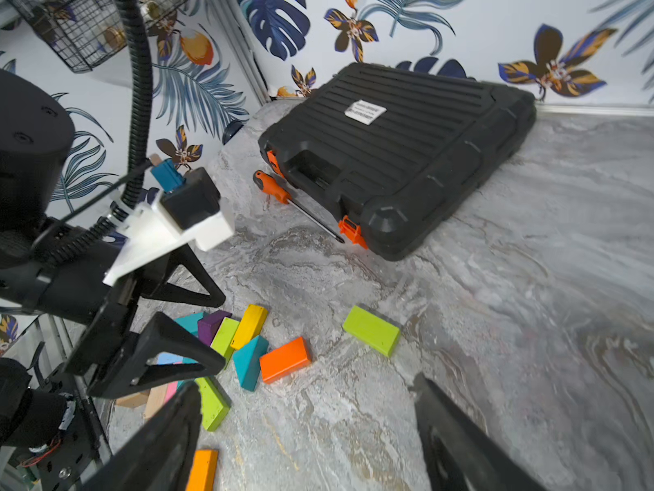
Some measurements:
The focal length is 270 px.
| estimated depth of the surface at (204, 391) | 34.1cm |
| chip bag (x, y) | not in this picture |
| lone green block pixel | (371, 330) |
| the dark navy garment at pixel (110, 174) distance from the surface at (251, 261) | not in frame |
